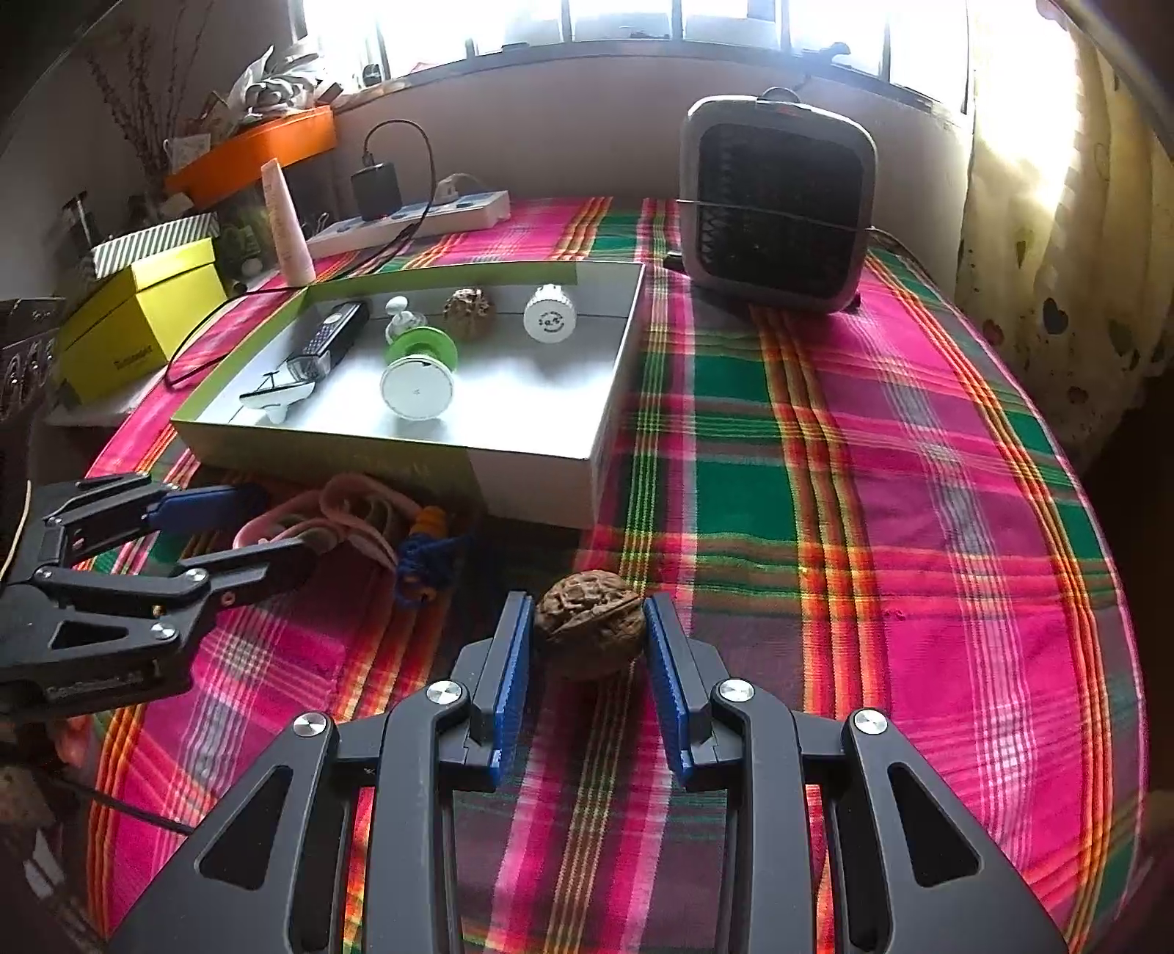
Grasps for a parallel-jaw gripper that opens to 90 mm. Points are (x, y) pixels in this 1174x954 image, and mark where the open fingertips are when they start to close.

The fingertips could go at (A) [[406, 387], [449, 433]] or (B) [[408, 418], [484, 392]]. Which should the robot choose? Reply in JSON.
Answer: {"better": "A", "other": "finger_hits_object"}

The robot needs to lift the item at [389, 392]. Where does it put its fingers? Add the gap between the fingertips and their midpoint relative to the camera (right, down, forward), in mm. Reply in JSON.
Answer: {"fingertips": [[357, 420], [500, 397]], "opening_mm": 70, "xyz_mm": [-70, -37, 191]}

